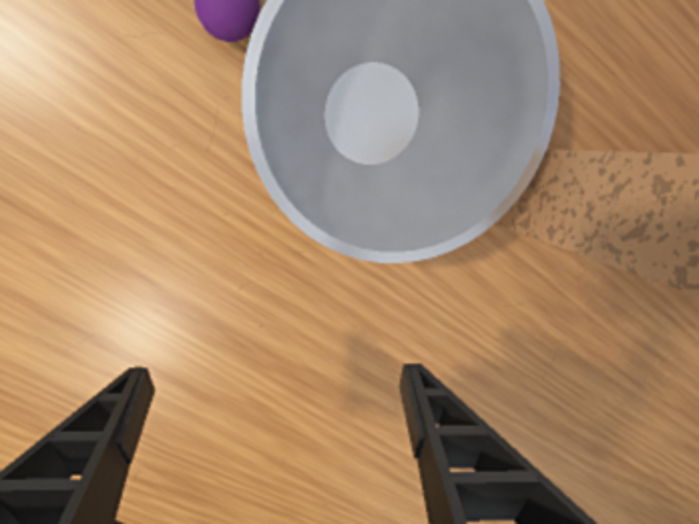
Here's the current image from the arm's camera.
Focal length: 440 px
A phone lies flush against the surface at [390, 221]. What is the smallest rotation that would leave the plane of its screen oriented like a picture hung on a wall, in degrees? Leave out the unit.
29
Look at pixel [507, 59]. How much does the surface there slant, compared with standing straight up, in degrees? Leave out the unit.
23
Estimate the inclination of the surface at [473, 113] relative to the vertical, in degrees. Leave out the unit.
37
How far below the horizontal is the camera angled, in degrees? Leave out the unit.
71
